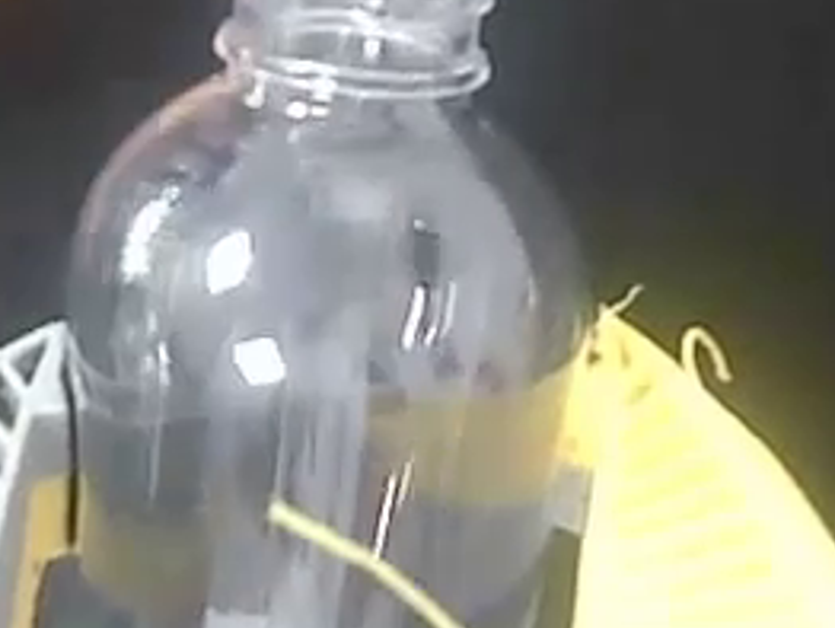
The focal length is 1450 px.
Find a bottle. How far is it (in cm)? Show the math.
Pixel: (329, 301)
Edges: (74, 403), (557, 442)
Apparent span = √((557 − 74)² + (442 − 403)²) = 485 px
Physical span ≈ 3.8 cm
Depth = focal length × physical span ÷ apparent span = 1450 × 3.8 ÷ 485 = 11.4 cm
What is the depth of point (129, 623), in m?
0.116
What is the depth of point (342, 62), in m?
0.111
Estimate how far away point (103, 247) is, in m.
0.119
